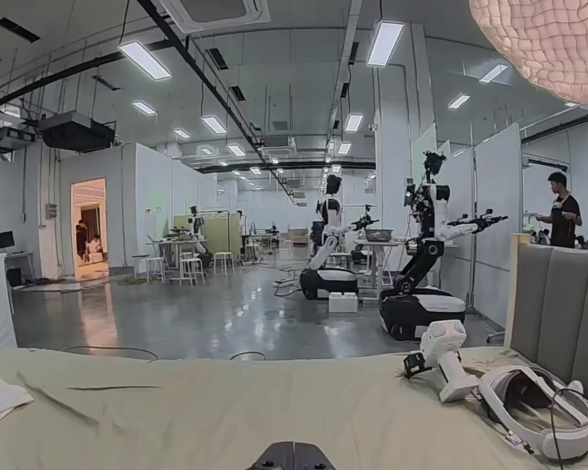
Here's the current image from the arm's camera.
depth reading for pixel column 74, row 334: 2.81 m
distance from camera to pixel column 382, row 24: 3.53 m
viewer distance to pixel column 264, row 320: 3.21 m
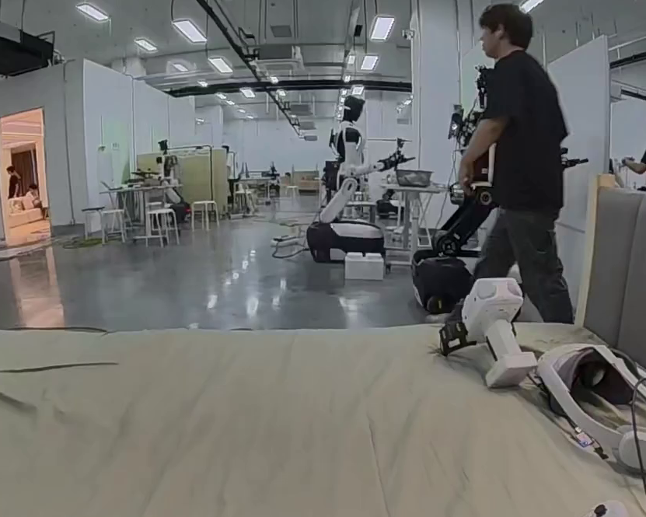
depth reading for pixel column 318, row 274: 3.76 m
distance from camera to pixel column 424, row 219: 4.50 m
viewer distance to pixel column 532, row 364: 0.69 m
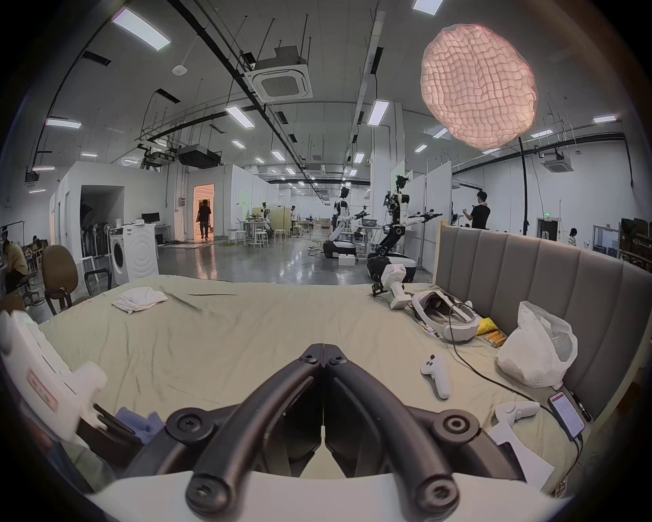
depth reading for pixel column 335, row 271: 3.24 m
distance from camera to pixel column 427, row 209: 3.03 m
viewer distance to pixel column 275, row 220: 6.76 m
